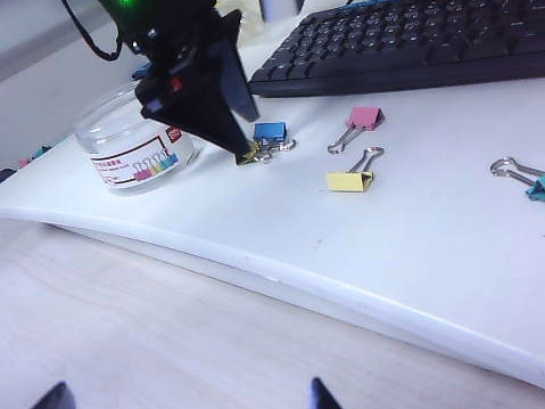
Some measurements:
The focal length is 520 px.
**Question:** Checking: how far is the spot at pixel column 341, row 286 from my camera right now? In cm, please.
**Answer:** About 26.6 centimetres.

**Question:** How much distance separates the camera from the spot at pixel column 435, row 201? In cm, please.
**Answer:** I'd estimate 29.1 centimetres.

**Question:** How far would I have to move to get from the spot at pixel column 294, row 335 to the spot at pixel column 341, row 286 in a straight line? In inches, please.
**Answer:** I'd say 3.1 inches.

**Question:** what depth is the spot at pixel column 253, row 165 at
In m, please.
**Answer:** Maybe 0.407 metres.

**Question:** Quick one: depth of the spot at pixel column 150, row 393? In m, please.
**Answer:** 0.331 metres.

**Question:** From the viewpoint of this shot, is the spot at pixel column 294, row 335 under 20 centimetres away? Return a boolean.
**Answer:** false

